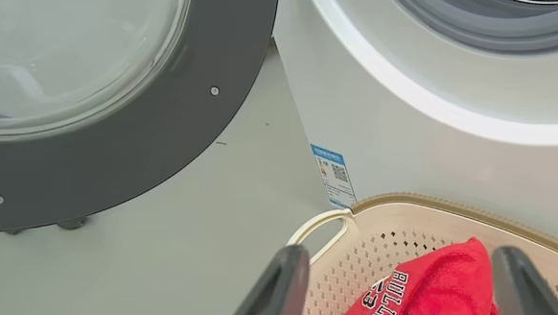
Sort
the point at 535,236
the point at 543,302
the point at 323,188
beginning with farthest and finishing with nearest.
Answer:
the point at 323,188, the point at 535,236, the point at 543,302

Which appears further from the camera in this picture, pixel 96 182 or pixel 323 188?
pixel 323 188

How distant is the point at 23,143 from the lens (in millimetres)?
405

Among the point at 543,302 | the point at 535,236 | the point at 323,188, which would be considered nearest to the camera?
the point at 543,302

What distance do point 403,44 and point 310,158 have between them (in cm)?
44.0

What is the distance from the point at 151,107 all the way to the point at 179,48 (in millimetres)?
55

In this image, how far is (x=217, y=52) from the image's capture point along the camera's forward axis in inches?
17.81

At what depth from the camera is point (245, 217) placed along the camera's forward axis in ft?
2.613

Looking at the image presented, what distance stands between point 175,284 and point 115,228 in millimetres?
229

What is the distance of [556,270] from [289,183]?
512 mm

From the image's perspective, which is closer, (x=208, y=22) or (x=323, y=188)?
(x=208, y=22)

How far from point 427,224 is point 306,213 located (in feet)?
0.929

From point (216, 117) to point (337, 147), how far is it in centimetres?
19.7

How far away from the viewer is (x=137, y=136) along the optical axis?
442mm

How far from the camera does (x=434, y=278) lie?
0.400 m

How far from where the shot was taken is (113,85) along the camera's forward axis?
42.1cm

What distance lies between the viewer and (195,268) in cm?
73.7

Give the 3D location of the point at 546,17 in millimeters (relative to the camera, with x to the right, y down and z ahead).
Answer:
(194, -105, 330)

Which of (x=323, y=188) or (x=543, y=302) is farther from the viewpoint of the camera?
(x=323, y=188)

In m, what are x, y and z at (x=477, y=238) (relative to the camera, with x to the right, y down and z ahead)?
(0.198, 0.080, 0.448)

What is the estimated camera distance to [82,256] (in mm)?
844

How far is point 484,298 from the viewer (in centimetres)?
37.6

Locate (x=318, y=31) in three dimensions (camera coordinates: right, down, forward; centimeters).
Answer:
(4.2, -13.0, 51.0)
